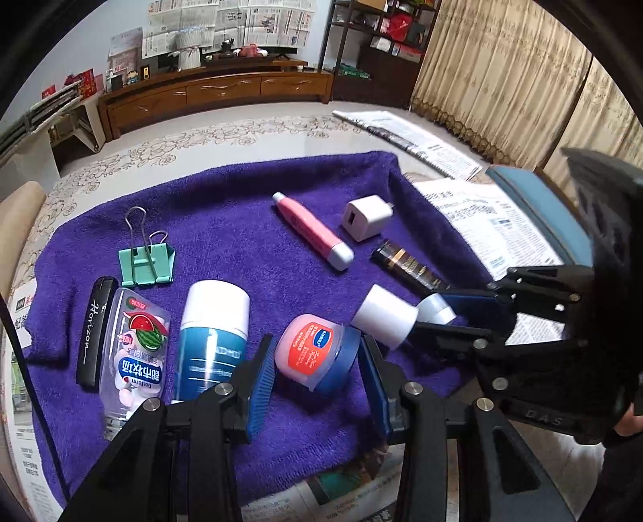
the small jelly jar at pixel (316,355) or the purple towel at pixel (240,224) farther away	the purple towel
